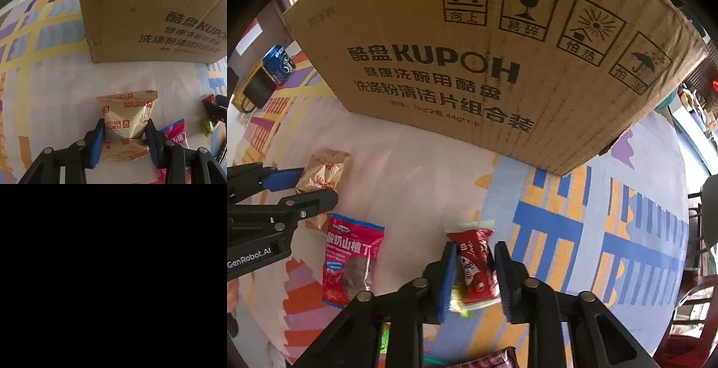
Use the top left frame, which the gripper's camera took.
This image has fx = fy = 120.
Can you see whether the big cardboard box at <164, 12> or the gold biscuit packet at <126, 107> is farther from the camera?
I think the gold biscuit packet.
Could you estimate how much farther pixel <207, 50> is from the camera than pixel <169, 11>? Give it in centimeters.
Close to 4.9 cm.
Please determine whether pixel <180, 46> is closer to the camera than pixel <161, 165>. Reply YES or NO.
NO
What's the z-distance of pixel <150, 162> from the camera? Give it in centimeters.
Estimated at 12.0 cm.
